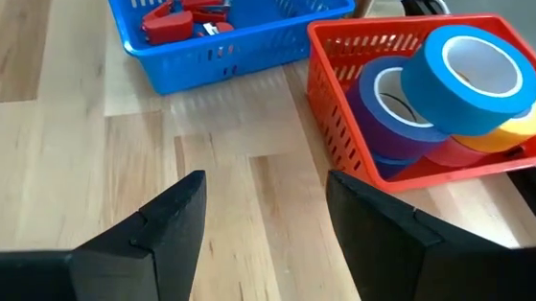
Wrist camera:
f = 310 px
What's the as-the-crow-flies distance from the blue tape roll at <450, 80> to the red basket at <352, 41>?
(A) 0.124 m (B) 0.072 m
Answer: (B) 0.072 m
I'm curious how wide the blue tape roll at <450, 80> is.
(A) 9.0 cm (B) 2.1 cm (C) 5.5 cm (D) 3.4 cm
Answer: (C) 5.5 cm
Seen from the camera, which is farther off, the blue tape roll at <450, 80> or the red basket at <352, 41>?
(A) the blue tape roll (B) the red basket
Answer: (B) the red basket
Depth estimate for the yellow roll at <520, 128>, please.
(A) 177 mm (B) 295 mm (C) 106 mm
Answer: (A) 177 mm
